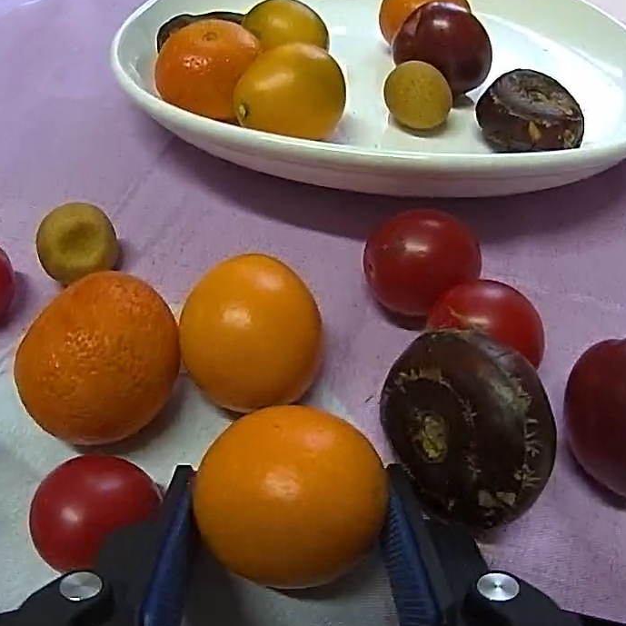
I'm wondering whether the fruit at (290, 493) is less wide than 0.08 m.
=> yes
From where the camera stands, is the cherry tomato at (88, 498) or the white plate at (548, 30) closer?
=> Should be the cherry tomato.
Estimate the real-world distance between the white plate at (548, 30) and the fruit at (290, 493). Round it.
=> Best guess: 29 cm.
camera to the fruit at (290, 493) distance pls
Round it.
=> 10 cm or so.
